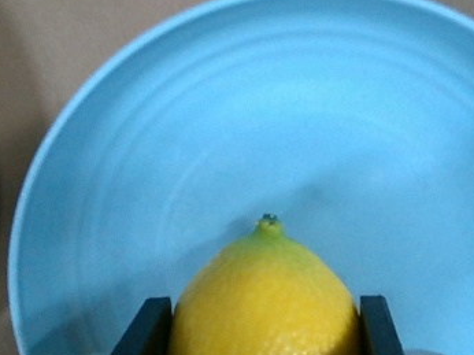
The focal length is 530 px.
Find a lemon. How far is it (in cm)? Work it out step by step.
Pixel: (259, 335)
Edge pixels: (171, 333), (359, 333)
Size in pixels = 359 - 171 = 188 px
Actual size ≈ 4.8 cm
Distance = focal length · actual size / size in pixels = 530 · 4.8 / 188 = 13.5 cm
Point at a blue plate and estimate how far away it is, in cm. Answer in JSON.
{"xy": [407, 136], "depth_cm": 16.9}
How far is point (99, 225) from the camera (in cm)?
16.9
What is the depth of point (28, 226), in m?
0.159
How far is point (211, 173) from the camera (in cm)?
17.1
